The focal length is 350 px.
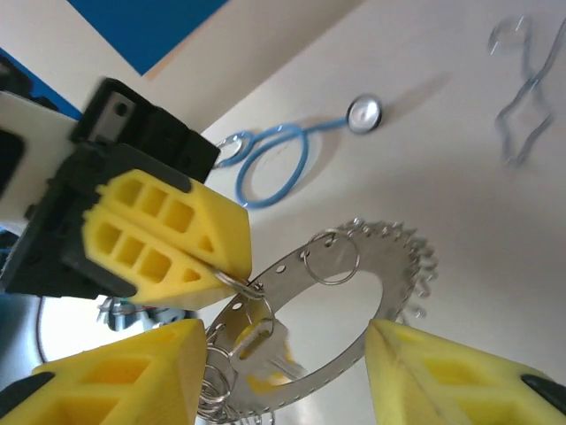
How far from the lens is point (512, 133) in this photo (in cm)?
33.1

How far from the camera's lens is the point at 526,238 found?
27.7cm

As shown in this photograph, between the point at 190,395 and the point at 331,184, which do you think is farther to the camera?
the point at 331,184

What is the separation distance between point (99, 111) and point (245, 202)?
1.042 feet

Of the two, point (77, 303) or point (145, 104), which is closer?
point (145, 104)

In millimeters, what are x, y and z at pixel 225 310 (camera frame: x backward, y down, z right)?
(-130, 37, -21)

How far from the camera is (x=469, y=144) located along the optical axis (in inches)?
13.74

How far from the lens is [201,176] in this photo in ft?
0.629

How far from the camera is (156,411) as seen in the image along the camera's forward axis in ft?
0.201

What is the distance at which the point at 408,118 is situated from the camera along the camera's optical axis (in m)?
0.409

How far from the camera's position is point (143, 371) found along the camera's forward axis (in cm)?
6.9

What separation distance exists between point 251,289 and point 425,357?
0.231ft

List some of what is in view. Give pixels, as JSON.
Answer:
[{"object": "keyring", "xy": [281, 270]}]

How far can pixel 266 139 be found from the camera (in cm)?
53.2

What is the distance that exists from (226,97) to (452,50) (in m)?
0.402

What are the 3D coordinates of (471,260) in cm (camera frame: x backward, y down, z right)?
(-28.9, 4.0, 15.9)

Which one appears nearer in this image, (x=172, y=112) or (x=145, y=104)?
(x=145, y=104)

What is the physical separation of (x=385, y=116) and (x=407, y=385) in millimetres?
409
